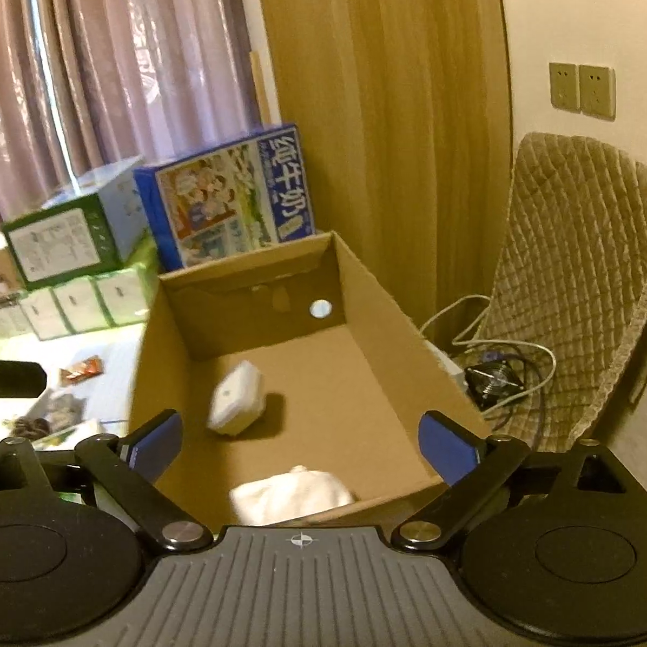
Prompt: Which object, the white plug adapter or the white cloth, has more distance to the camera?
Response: The white plug adapter.

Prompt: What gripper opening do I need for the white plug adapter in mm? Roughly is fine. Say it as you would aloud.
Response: Seventy-four millimetres.

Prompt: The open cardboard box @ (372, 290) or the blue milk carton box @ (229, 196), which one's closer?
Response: The open cardboard box.

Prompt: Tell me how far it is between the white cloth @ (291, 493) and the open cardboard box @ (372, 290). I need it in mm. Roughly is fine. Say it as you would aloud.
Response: One hundred eighty-nine millimetres.

